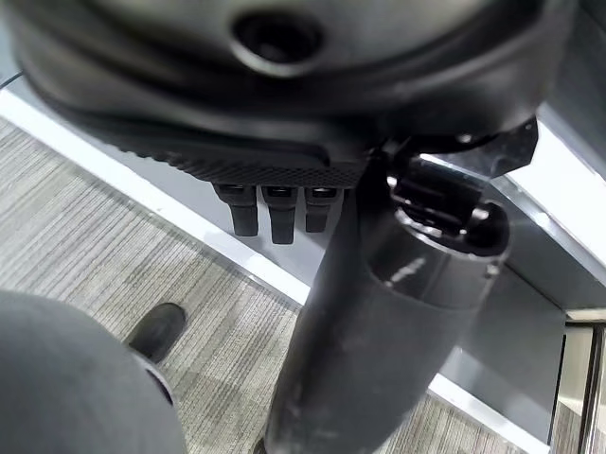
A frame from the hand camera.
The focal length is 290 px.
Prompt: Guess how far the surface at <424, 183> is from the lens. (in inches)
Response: Its depth is about 2.3 inches.

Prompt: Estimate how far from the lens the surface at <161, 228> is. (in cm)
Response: 53.4 centimetres or so.

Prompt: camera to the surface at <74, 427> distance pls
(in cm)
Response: 6.6 centimetres, roughly.

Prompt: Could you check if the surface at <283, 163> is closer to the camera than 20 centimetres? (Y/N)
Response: Y

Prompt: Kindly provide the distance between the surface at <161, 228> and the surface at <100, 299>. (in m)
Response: 0.152 metres or so.

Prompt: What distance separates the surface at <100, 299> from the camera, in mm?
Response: 488 millimetres or so.

